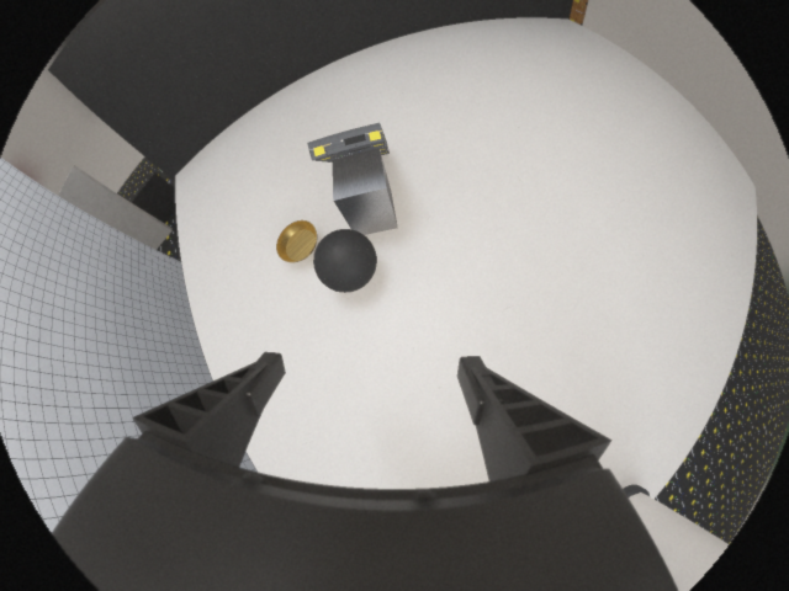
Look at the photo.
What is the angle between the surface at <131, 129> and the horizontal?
90 degrees.
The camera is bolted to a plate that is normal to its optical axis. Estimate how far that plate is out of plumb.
73 degrees.
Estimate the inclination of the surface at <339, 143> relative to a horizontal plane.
43 degrees.
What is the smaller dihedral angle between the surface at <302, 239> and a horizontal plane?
0 degrees.
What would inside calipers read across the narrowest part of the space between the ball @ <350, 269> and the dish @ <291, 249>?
1 inch.
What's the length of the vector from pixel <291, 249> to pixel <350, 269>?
5 inches.
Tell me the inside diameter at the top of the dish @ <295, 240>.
2 inches.
